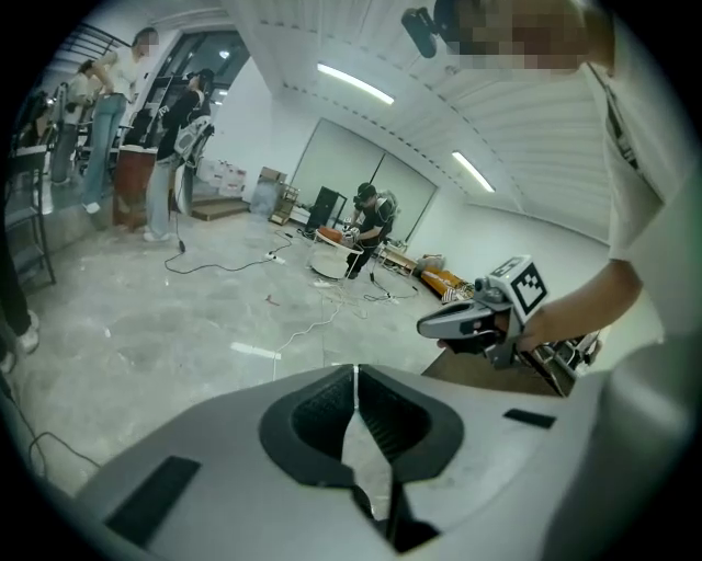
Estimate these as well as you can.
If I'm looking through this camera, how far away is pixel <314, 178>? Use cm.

358.5 cm

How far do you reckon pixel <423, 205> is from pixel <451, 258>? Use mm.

1718 mm

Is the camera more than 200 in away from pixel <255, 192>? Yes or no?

No

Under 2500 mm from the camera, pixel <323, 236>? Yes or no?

Yes

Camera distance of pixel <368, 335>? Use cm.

134.9 cm

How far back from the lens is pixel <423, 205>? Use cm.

432.2 cm

